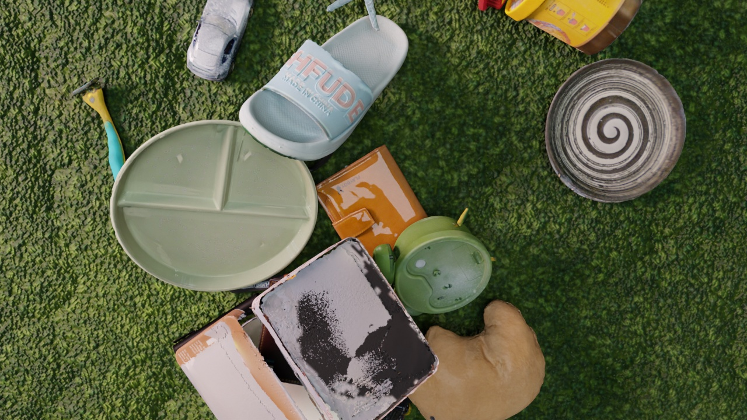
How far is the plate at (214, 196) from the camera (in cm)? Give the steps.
Opposite edges: (110, 205), (317, 205)
True size parallel to the image plane: about 24.2 cm
Size in pixels = 317 - 110 = 207 px
Focal length: about 540 px
Depth = focal length * true size / size in pixels = 540 * 24.2 / 207 = 63.1 cm
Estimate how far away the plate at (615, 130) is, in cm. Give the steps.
Opposite edges: (615, 59), (615, 202)
True size parallel to the image plane: about 18.1 cm
Size in pixels = 202 - 59 = 143 px
Depth = focal length * true size / size in pixels = 540 * 18.1 / 143 = 68.3 cm
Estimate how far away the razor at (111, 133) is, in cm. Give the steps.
Opposite edges: (83, 84), (123, 162)
True size parallel to the image plane: about 10.9 cm
Size in pixels = sqrt((123 - 83)^2 + (162 - 84)^2) = 88 px
Depth = focal length * true size / size in pixels = 540 * 10.9 / 88 = 66.9 cm
